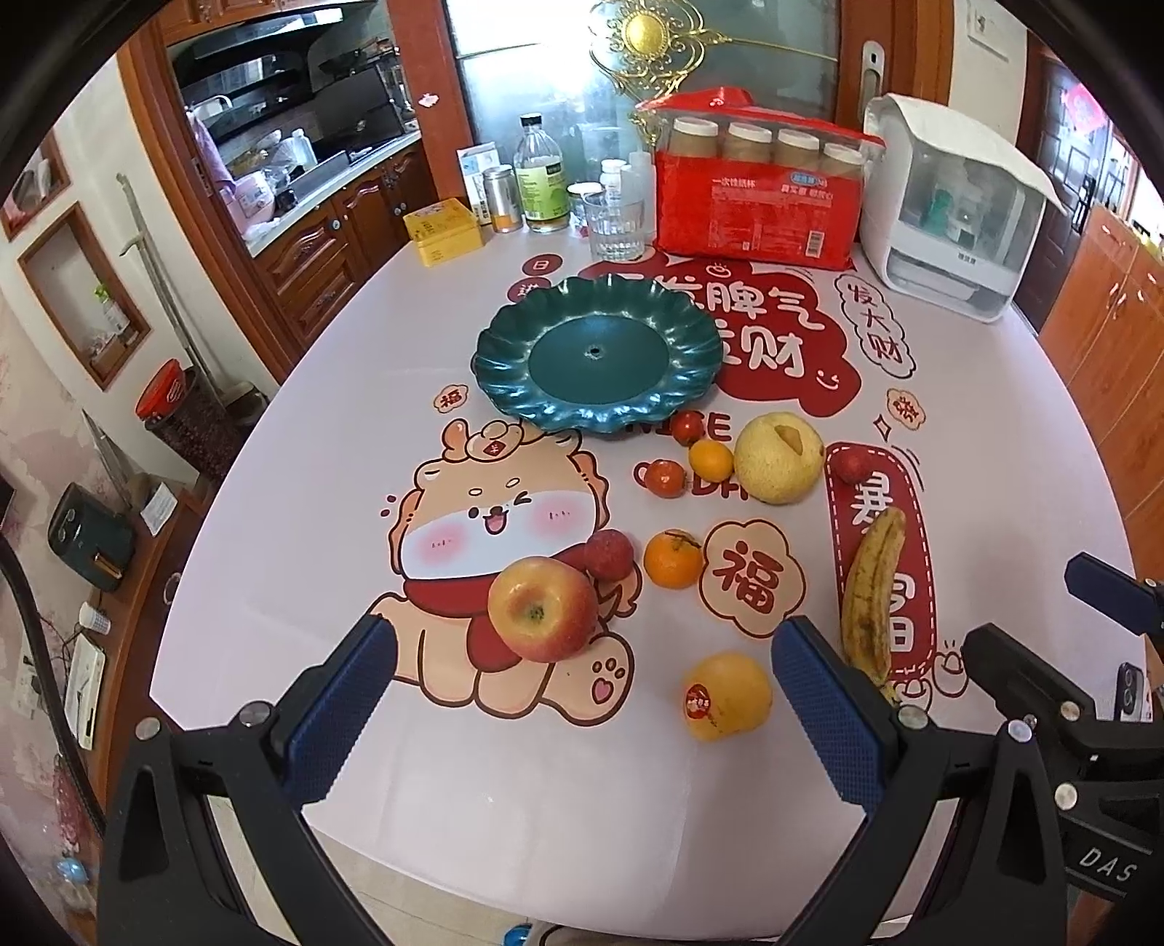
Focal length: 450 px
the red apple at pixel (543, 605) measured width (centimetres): 6.6
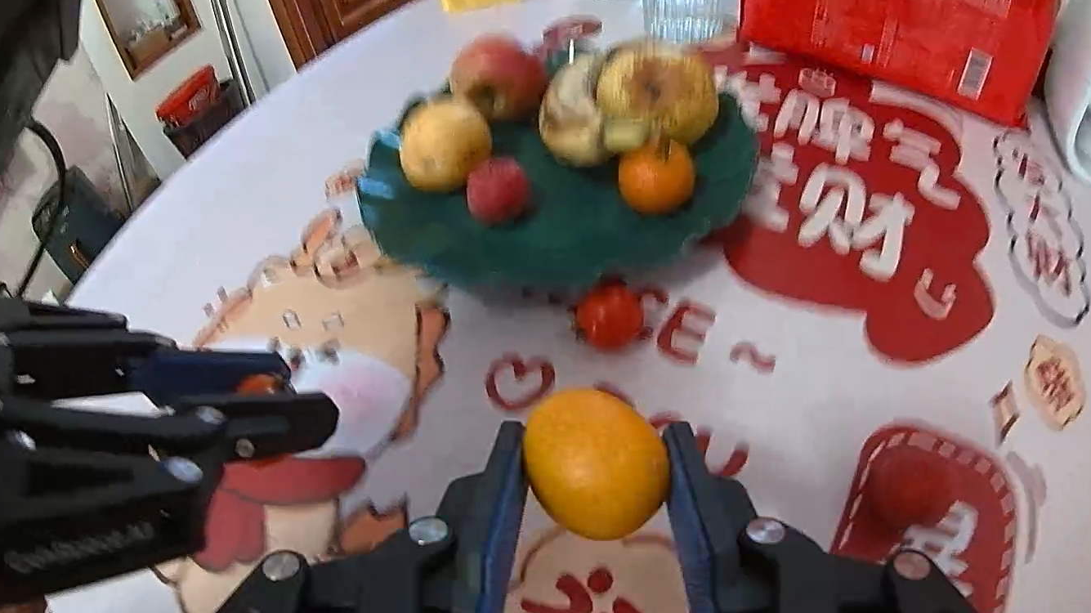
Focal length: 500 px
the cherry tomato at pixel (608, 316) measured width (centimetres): 3.0
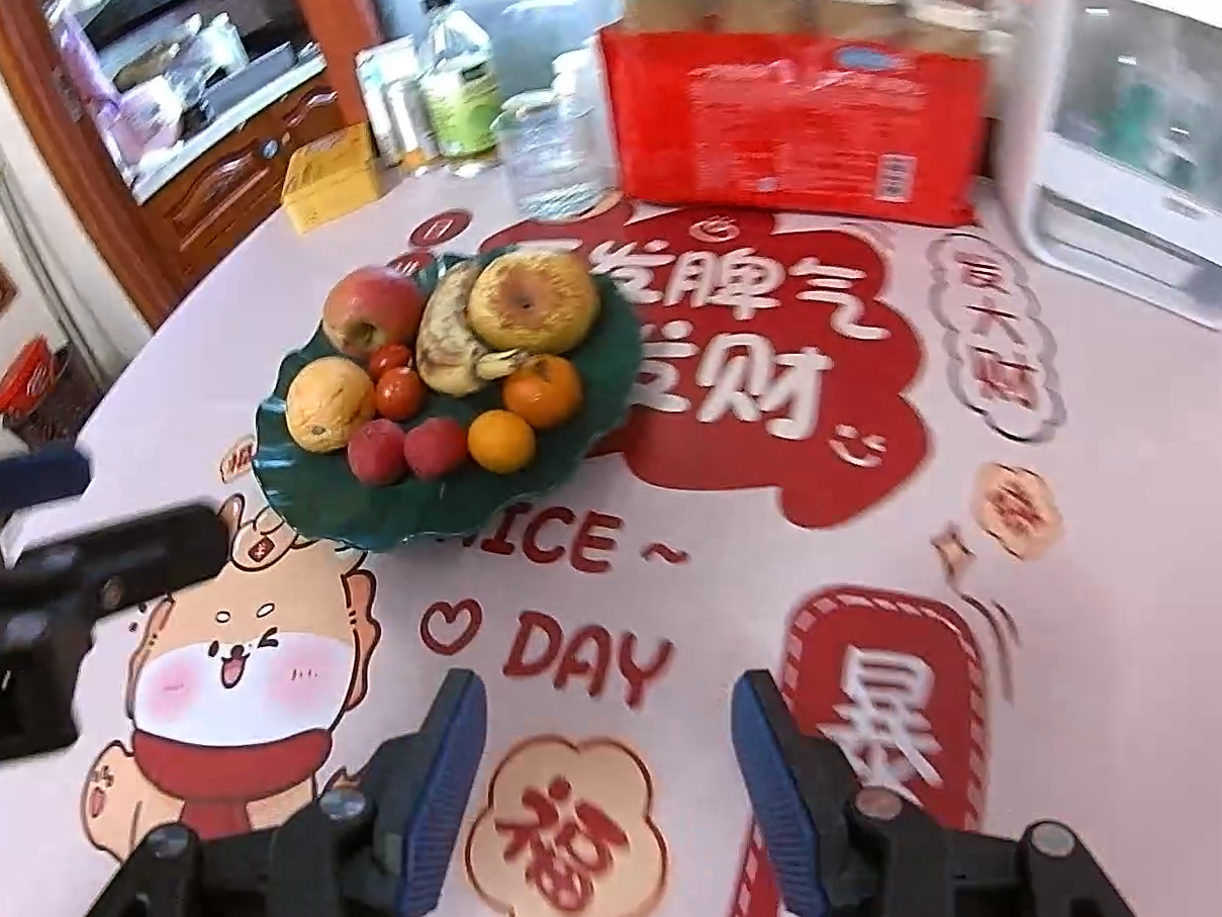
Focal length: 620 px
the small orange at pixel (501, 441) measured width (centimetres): 3.5
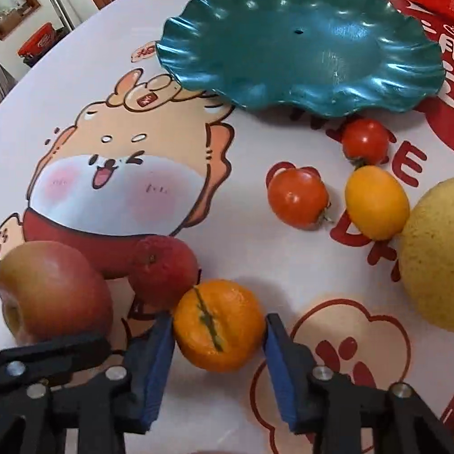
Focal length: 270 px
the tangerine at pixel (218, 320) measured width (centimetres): 3.7
